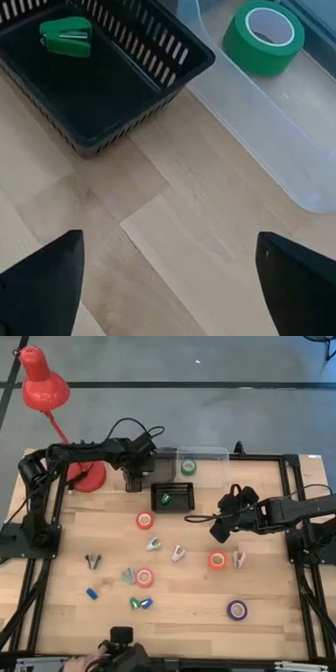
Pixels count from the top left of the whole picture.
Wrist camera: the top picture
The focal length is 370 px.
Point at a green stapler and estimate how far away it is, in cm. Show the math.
Position in the image: (66, 35)
Edge pixels: (42, 37), (91, 37)
Apparent size = 91 − 42 = 49 px
Actual size ≈ 3.6 cm
Distance from the camera = focal length × actual size / apparent size = 370 × 3.6 / 49 = 27.2 cm
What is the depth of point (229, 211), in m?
0.260
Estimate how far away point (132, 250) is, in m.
0.238
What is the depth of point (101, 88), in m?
0.282
